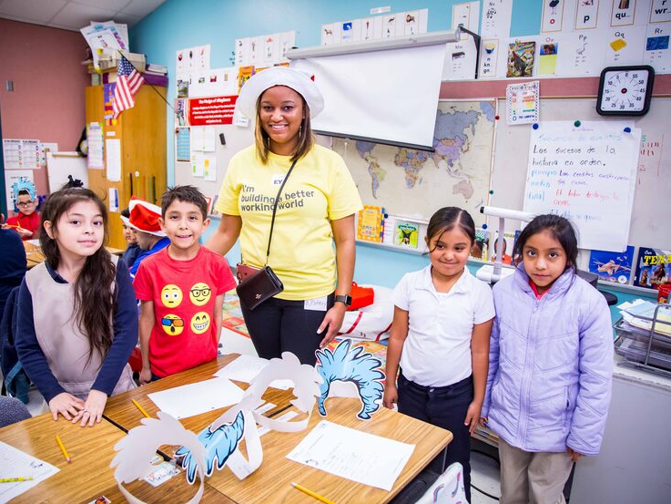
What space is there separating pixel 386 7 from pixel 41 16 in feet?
14.2

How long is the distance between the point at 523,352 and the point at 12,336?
68.8 inches

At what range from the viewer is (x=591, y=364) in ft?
4.65

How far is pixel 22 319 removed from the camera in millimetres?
1313

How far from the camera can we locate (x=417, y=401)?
1620mm

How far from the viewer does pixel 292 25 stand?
12.8ft

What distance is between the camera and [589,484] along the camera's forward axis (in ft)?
5.77

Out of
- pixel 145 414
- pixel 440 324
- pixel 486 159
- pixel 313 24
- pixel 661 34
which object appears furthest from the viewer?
pixel 313 24

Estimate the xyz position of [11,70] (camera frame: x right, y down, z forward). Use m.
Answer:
(-3.79, -2.12, 5.37)

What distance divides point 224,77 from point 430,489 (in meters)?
4.31

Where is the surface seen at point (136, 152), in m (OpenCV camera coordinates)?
(-2.22, -1.10, 5.15)

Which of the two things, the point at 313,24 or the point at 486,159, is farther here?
the point at 313,24

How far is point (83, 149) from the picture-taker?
5.82m

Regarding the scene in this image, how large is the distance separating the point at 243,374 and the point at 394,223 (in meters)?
2.10

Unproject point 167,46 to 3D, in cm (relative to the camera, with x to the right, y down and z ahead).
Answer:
(-184, -225, 511)

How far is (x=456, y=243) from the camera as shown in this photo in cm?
154

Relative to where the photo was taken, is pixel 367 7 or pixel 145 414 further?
pixel 367 7

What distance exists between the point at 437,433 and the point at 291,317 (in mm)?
598

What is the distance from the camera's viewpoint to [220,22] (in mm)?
4500

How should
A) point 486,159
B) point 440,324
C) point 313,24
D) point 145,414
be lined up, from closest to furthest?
point 145,414
point 440,324
point 486,159
point 313,24

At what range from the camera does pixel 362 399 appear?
1255mm

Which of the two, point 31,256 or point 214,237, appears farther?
point 31,256

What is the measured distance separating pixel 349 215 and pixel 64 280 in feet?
3.00
